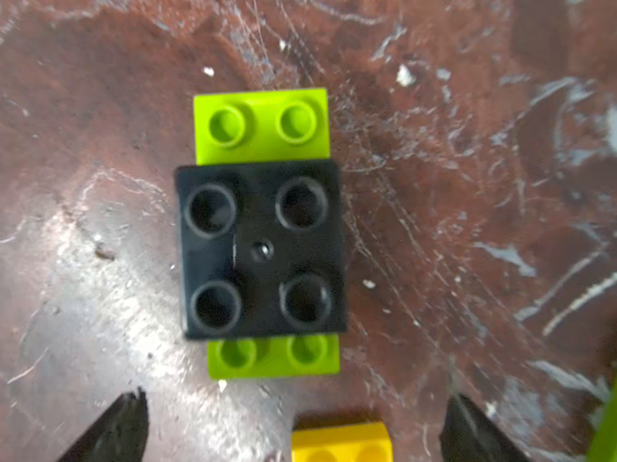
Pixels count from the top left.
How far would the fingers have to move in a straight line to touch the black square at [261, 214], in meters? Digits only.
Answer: 0.050
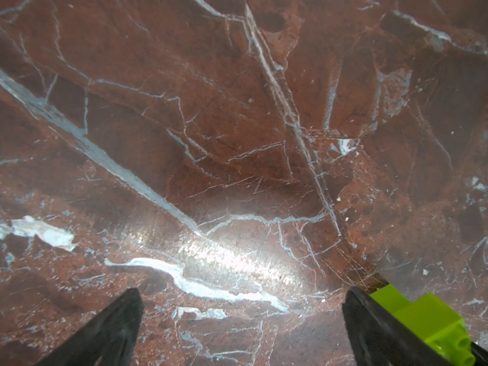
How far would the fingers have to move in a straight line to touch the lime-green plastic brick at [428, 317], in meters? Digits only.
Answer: 0.112
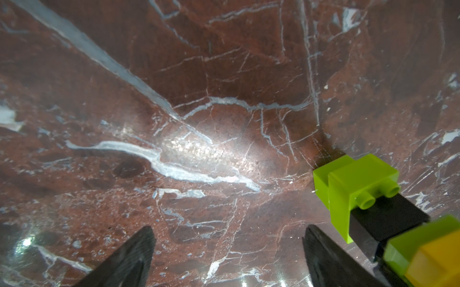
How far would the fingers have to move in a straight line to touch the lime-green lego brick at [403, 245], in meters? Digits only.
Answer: 0.087
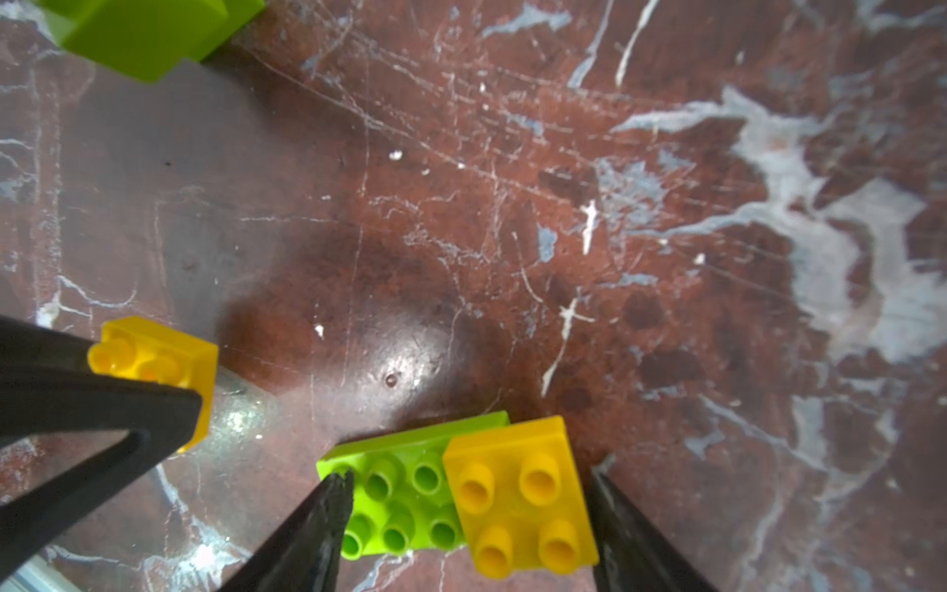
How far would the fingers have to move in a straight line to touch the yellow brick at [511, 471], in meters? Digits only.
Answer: 0.021
